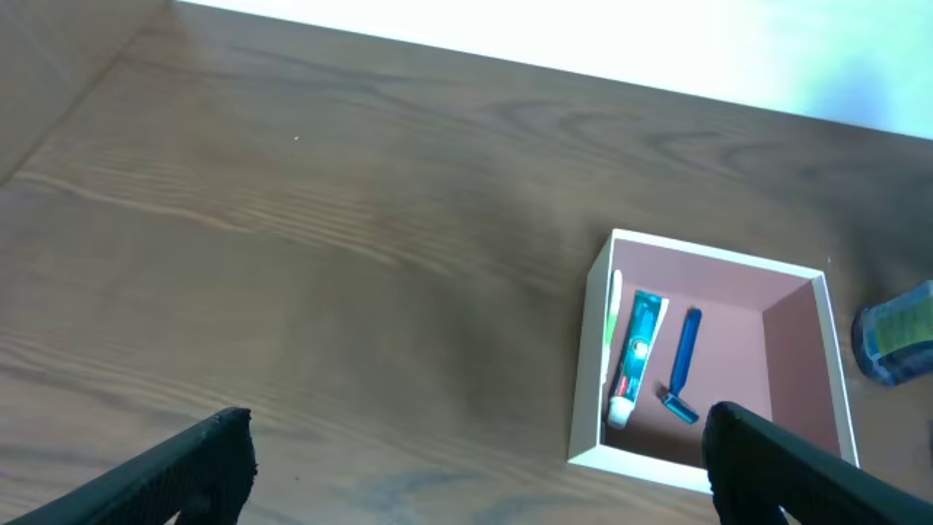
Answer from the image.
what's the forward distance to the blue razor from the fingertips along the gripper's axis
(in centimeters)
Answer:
25.9
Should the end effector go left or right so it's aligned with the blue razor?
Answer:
right
